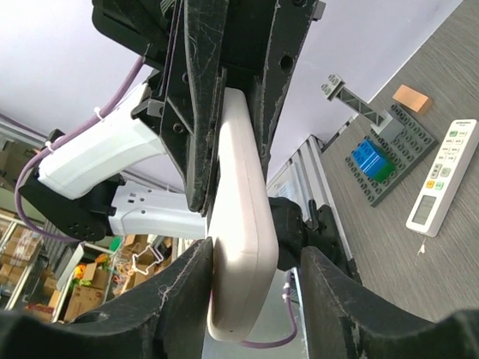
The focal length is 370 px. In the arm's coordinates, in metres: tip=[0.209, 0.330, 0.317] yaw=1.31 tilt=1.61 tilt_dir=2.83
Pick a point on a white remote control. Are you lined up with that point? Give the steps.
White remote control: at (463, 137)
Going straight down, the gripper lands at: (256, 248)
Offset right in the picture ~ 0.030 m
Offset up in the picture ~ 0.273 m
Picture right, in the arm's axes = (cos(yaw), sin(yaw)) = (cos(1.31), sin(1.31)) = (0.258, 0.966)
Picture up, in the arm's axes = (-sin(yaw), cos(yaw)) = (-0.966, 0.258)
Move = offset right * picture right + offset up * picture up = 0.030 * (0.258, 0.966) + 0.273 * (-0.966, 0.258) = (-0.256, 0.099) m
Goal = tip + move = (0.209, 0.330) + (-0.256, 0.099) = (-0.047, 0.429) m
Length of the move = sqrt((-0.256)**2 + 0.099**2) = 0.274 m
Lined up (within 0.02 m)? 0.274 >= 0.02, so no
